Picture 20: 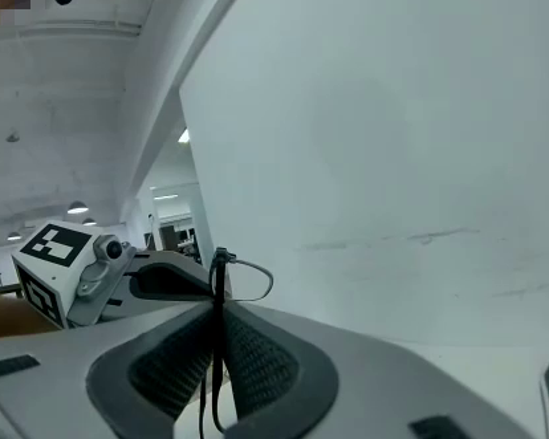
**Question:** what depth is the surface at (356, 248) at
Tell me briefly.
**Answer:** The depth of the surface at (356, 248) is 56.3cm.

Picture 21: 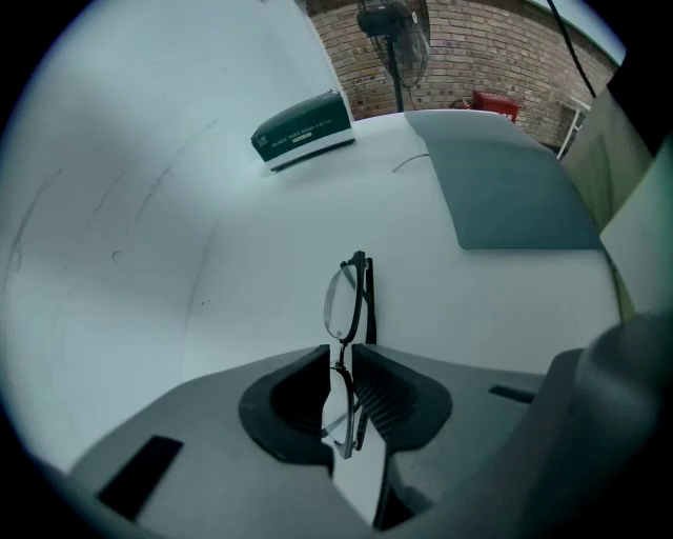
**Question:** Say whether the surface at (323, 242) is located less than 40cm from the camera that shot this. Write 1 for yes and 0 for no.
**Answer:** 1

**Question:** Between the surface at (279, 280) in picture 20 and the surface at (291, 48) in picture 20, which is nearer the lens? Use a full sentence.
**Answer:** In the comparison between the surface at (291, 48) in picture 20 and the surface at (279, 280) in picture 20, the closer to the camera is the surface at (291, 48) in picture 20.

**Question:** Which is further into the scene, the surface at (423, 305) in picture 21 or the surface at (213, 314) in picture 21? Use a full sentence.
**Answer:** Of the surface at (423, 305) in picture 21 and the surface at (213, 314) in picture 21, the one with the larger depth is the surface at (213, 314) in picture 21.

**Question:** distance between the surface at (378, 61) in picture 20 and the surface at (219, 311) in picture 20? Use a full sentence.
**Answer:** The surface at (219, 311) in picture 20 lies at a distance from the surface at (378, 61) in picture 20 of about 59.0cm.

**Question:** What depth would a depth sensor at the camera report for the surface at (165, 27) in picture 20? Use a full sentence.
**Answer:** The distance between the lens and the surface at (165, 27) in picture 20 is 100.1cm.

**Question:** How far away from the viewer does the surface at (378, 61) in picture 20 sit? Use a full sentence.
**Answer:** Along the camera's viewing axis, the surface at (378, 61) in picture 20 is 39.7cm out.

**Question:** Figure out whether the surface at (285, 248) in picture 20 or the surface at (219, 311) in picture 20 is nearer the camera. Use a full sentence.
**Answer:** For the surface at (219, 311) in picture 20 versus the surface at (285, 248) in picture 20, closer to the camera is the surface at (219, 311) in picture 20.

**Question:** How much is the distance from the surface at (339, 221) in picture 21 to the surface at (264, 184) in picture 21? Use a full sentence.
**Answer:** The distance from the surface at (339, 221) in picture 21 to the surface at (264, 184) in picture 21 is 24.3cm.

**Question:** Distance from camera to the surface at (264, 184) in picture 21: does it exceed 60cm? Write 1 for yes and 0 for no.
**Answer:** 0

